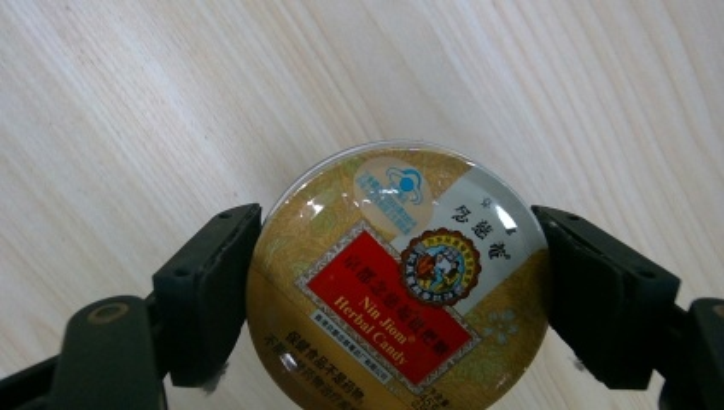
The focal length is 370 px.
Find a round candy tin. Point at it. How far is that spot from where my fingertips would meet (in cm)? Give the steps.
Where the fingertips would meet: at (390, 226), depth ~ 11.2 cm
Round candy tin: at (398, 294), depth ~ 7.2 cm
Ahead = object depth - fingertip depth = 7.2 - 11.2 = -4.0 cm
Right of the fingertips ~ -0.2 cm
Down from the fingertips ~ 1.1 cm
Straight-line distance = sqrt(ahead**2 + right**2 + down**2) = sqrt((-4.0)**2 + (-0.2)**2 + 1.1**2) = 4.2 cm
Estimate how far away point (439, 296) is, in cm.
7.3
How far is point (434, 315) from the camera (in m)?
0.073
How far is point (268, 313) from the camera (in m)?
0.071
